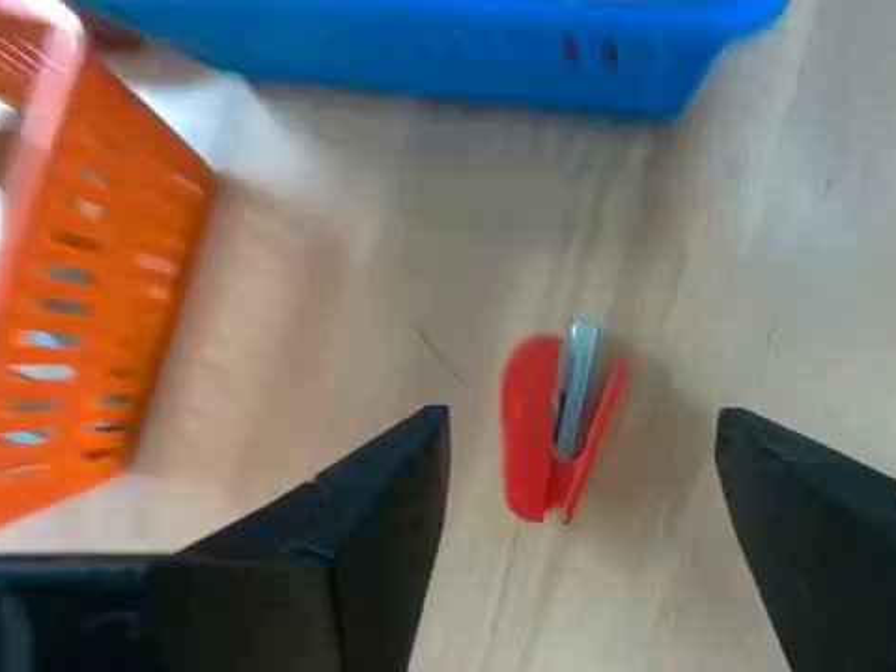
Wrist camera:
Operator: distance from camera to the blue basket seen at (605, 56)? Reply in plain English.
Robot: 0.106m from the camera.
Operator: If the end effector travels 0.01m straight along where it's pointed, does it stop short of the small red stapler remover? Yes or no?
Robot: yes
Operator: Which way should you move, and how far in each direction, so you point directly at the blue basket seen at (605, 56)? Reply in plain English.
Robot: Slide 0.003m to the right and 0.066m up.
Operator: How far is the small red stapler remover laterally from where the fingertips are? Reply in plain English.
Robot: 0.004m to the left to line up with the small red stapler remover.
Operator: Are my finger tips less than 0.2m off from the orange basket seen at (66, 327)? Yes or no?
Robot: yes
